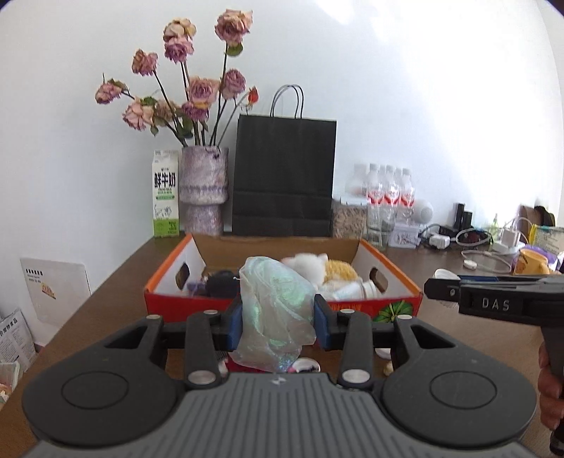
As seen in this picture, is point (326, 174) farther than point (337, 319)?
Yes

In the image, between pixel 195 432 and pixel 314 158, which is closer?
pixel 195 432

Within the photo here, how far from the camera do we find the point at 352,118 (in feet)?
2.384

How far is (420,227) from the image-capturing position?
0.796m

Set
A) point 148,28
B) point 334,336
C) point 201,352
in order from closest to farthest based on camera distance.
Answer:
point 201,352 → point 334,336 → point 148,28

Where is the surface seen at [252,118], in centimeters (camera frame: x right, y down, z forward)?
(-6.9, -29.5, 61.8)

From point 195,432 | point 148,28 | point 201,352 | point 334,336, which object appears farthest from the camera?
point 148,28

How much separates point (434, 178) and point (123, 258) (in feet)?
3.653

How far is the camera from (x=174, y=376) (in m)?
0.229

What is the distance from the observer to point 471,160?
798 mm

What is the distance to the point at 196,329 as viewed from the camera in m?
0.084

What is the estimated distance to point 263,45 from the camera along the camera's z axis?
63.8 centimetres

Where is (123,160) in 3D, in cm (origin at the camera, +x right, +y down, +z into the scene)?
(-48.4, -23.2, 69.2)

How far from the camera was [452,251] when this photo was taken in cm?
68.1

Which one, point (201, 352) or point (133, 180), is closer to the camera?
point (201, 352)

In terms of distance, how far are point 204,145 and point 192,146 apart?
0.029 m

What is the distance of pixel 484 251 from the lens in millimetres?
707

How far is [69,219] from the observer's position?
0.715m

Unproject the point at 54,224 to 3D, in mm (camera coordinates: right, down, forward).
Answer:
(-835, -39, 711)

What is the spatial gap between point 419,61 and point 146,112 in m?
0.881

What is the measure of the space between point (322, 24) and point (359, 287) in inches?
31.27

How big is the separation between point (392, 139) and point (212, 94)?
56.6cm

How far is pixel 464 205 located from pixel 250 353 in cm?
102.0
